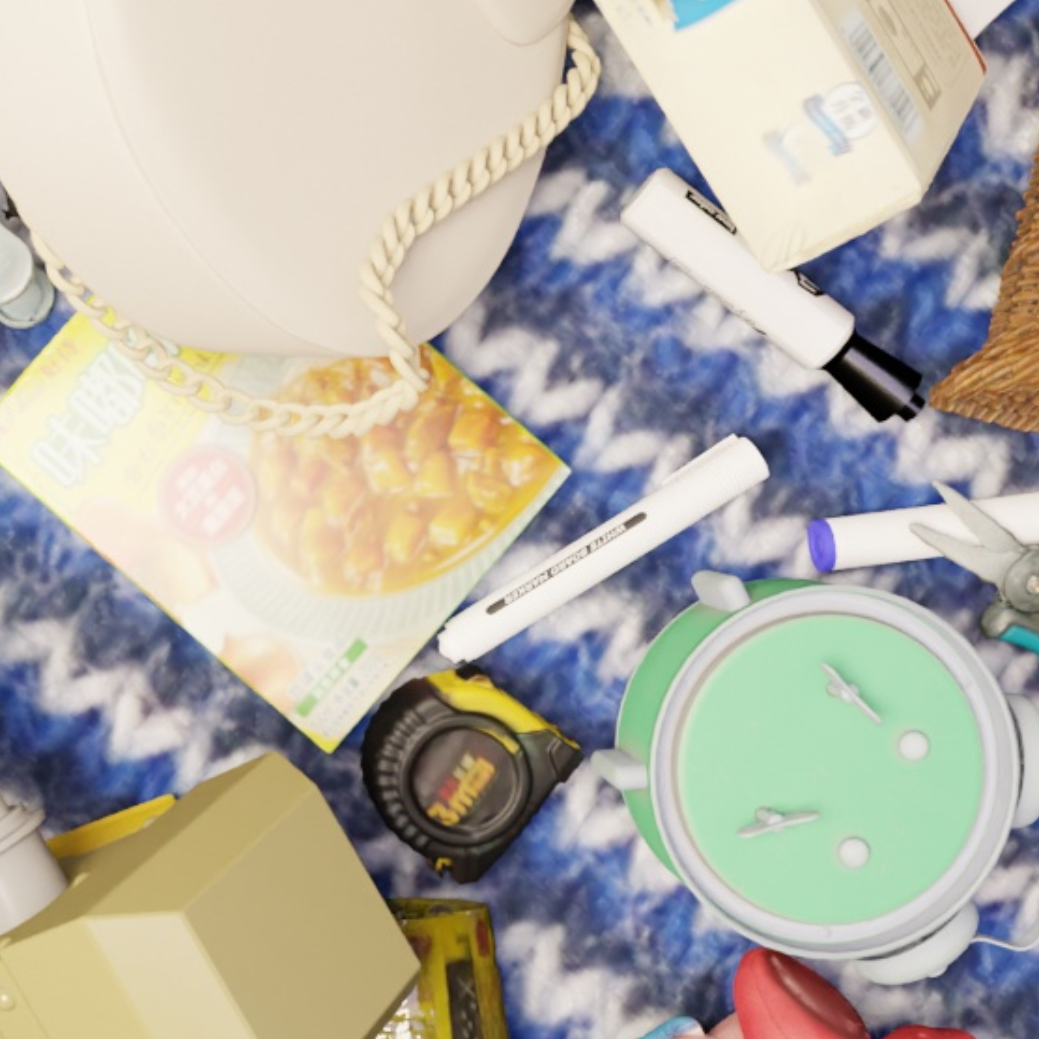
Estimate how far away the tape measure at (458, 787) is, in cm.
60.0
